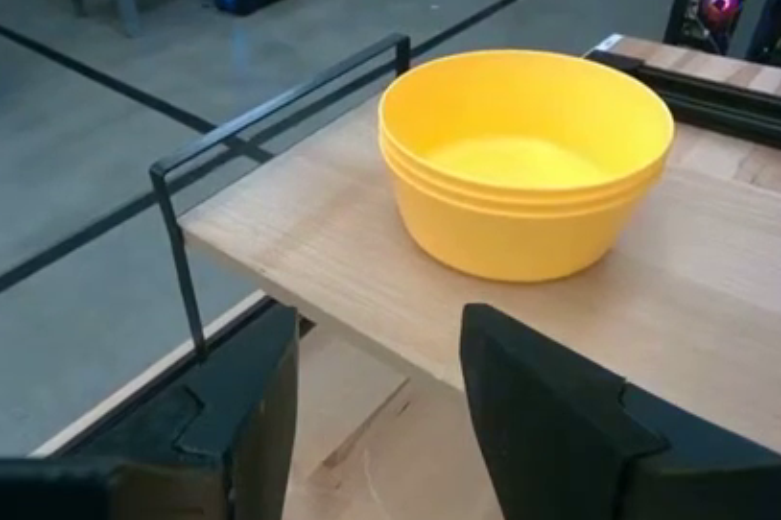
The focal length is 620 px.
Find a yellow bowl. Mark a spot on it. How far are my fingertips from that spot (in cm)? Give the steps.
Where the fingertips would meet: pixel (385, 337), depth ≈ 11.0 cm
Yellow bowl: pixel (526, 135), depth ≈ 31.2 cm
Forward = object depth - fingertip depth = 31.2 - 11.0 = 20.2 cm
Right of the fingertips ≈ 9.0 cm
Down from the fingertips ≈ -6.6 cm
Total distance = sqrt(forward^2 + right^2 + down^2) = sqrt(20.2^2 + 9.0^2 + (-6.6)^2) = 23.1 cm
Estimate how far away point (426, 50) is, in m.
2.85
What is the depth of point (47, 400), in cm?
146.2
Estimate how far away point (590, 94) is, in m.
0.29
